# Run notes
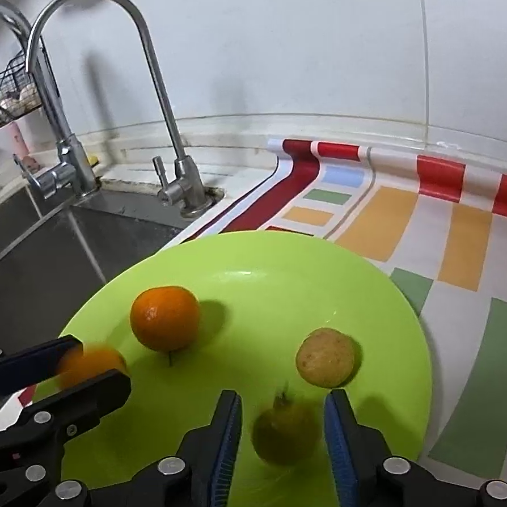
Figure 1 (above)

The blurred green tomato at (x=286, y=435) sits 0.130 m from the camera.
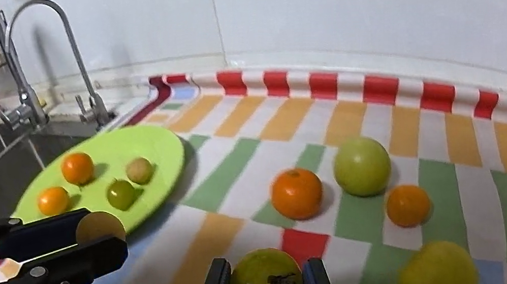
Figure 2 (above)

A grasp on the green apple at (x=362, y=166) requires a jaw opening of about 0.049 m.
